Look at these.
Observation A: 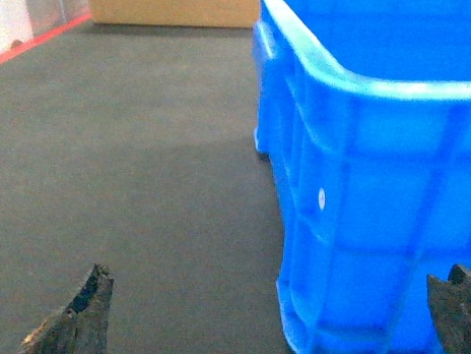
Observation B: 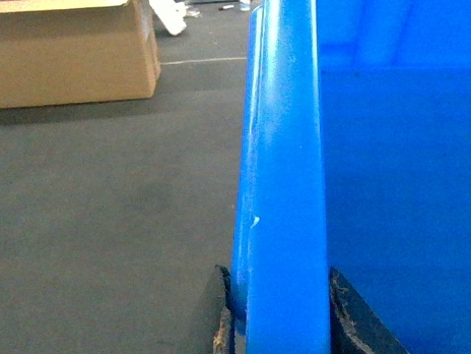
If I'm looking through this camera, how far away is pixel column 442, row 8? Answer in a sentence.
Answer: The depth is 249 millimeters.
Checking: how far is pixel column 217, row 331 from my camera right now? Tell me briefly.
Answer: About 76 millimeters from the camera.
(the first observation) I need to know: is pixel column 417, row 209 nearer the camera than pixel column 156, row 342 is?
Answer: Yes.
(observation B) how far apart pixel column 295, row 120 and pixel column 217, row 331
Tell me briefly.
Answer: Looks like 47 millimeters.
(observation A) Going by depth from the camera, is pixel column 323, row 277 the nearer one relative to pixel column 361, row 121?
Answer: No.
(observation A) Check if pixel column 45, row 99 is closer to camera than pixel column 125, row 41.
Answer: Yes.
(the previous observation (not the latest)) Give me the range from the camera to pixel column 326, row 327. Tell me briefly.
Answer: Roughly 219 millimeters.
